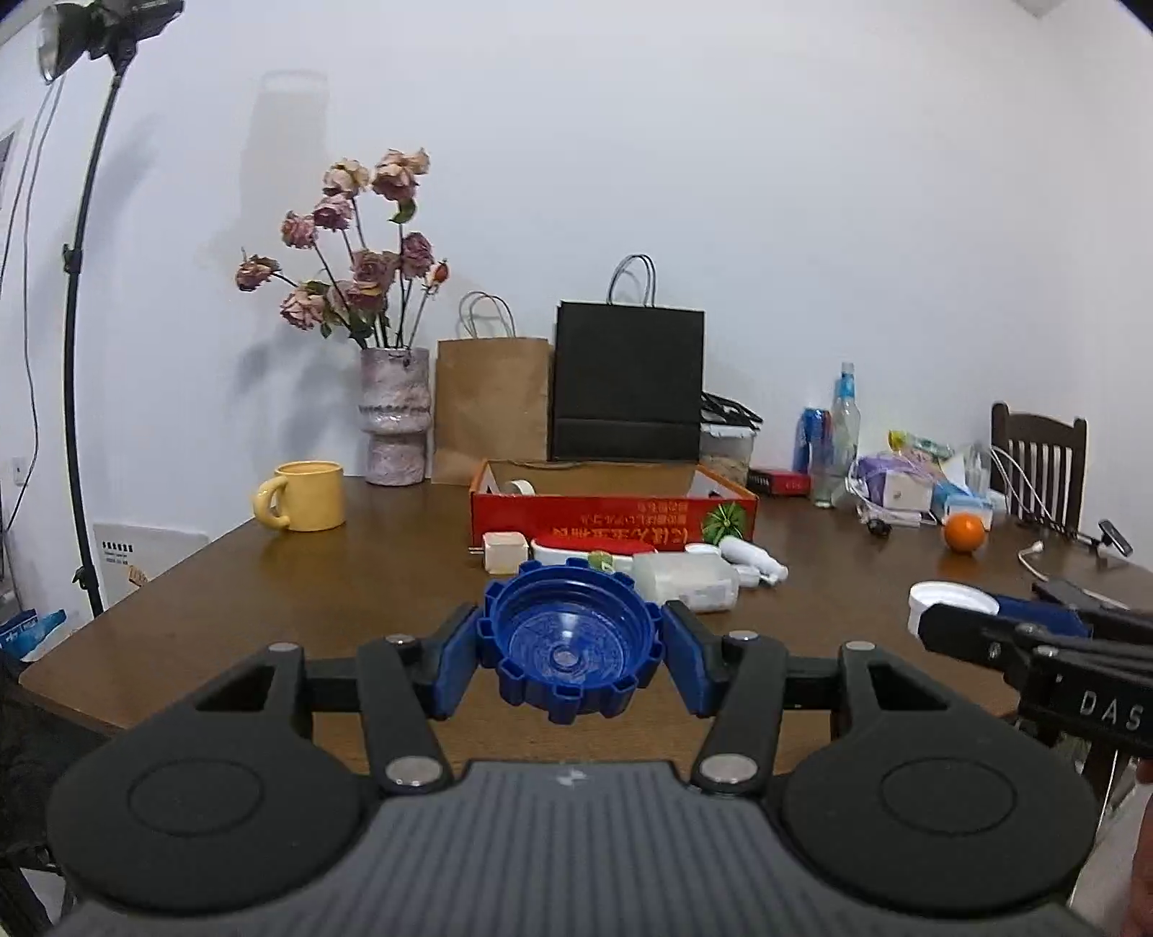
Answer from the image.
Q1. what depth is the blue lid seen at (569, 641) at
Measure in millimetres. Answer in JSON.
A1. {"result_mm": 145}

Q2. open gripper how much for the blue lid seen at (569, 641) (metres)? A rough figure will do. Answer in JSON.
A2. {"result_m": 0.05}

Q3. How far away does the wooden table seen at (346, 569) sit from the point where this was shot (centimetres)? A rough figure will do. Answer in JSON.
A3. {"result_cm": 52}

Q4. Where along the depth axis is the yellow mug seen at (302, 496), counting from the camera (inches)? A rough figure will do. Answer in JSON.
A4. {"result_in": 24}

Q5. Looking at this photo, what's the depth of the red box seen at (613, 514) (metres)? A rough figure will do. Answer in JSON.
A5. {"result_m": 0.59}

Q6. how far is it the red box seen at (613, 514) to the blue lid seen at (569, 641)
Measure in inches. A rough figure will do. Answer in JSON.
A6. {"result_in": 18}

